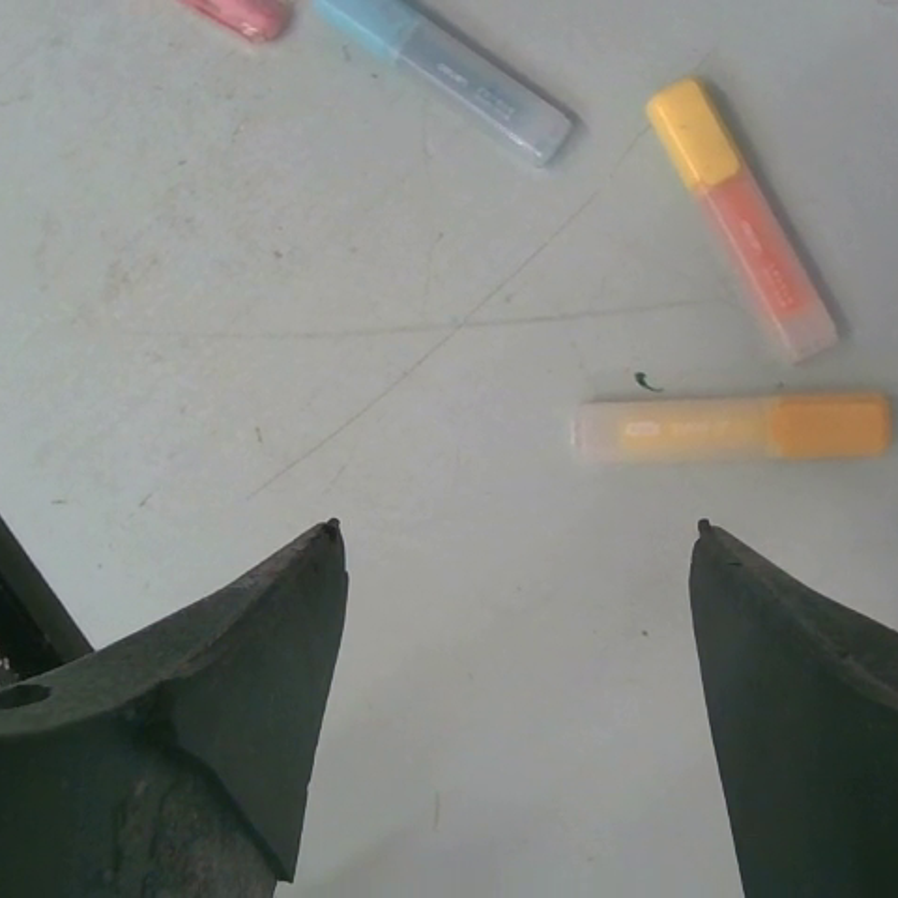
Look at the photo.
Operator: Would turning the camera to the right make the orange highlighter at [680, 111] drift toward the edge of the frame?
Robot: no
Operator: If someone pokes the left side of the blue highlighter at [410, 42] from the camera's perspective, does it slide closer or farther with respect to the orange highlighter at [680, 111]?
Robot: closer
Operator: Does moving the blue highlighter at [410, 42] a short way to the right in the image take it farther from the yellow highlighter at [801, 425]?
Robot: no
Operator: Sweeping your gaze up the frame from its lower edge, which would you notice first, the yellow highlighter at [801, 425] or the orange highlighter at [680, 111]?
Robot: the yellow highlighter
